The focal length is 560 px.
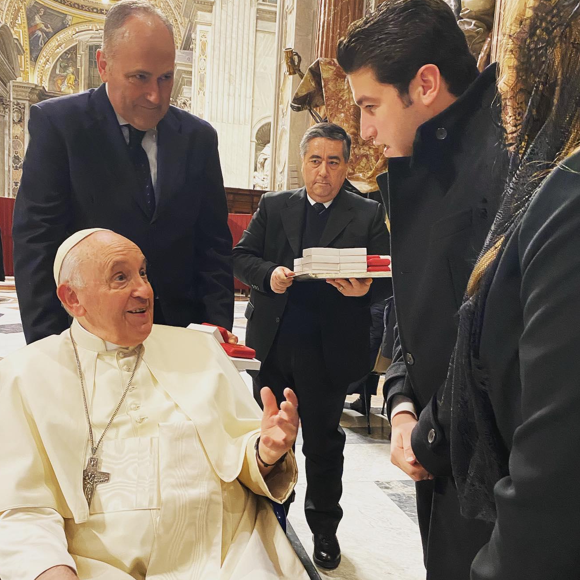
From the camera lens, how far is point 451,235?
1229mm

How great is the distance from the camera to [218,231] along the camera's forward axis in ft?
7.46

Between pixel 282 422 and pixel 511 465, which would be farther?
pixel 282 422

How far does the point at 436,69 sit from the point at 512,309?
70 cm

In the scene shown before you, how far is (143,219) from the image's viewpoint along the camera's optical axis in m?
2.05

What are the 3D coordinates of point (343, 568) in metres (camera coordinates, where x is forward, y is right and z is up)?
(2.56, 0.25, -1.27)

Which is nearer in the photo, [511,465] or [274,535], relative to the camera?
[511,465]

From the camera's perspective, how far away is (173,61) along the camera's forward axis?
1.90m

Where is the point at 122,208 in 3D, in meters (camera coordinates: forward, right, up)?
(2.02, -0.61, 0.30)

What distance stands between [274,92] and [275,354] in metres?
6.84

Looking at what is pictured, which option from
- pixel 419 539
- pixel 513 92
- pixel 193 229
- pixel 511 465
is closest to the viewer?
pixel 511 465

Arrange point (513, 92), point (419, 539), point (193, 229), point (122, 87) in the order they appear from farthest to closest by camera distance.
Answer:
point (419, 539), point (193, 229), point (122, 87), point (513, 92)

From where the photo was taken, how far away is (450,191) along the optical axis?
1258 millimetres

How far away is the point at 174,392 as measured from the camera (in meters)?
1.75

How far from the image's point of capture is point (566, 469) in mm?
641

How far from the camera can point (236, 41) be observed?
660 inches

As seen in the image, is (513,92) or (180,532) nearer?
(513,92)

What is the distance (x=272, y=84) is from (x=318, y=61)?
12657 mm

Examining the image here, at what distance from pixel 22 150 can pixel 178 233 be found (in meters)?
29.0

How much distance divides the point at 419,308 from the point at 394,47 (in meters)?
0.59

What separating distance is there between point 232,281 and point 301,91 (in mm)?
3642

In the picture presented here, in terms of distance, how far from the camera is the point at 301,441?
13.1 ft

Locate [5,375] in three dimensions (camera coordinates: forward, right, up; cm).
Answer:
(165, -84, -25)
